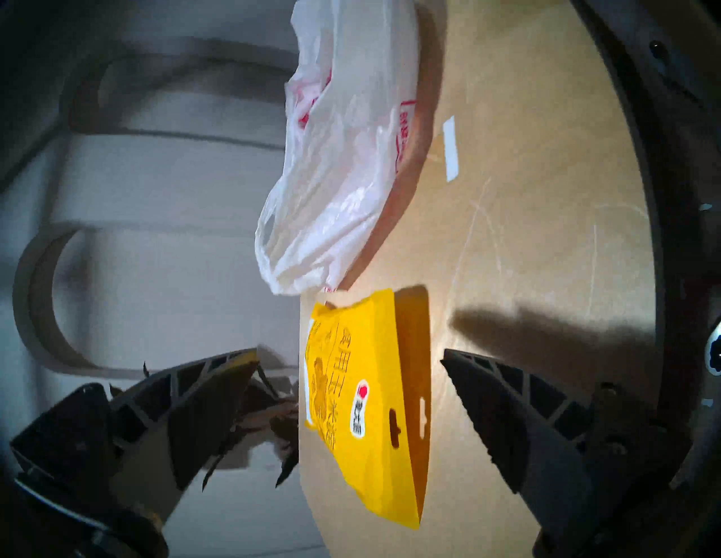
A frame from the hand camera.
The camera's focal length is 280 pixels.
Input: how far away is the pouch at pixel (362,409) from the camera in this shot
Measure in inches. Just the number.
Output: 8.5
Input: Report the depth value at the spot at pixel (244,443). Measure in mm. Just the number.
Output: 1334
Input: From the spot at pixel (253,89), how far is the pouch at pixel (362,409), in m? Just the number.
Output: 2.211
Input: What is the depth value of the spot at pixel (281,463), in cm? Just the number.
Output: 139.3
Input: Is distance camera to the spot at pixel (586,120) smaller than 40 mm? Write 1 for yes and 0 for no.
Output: 0
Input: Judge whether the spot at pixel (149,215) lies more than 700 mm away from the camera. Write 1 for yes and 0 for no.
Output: 1
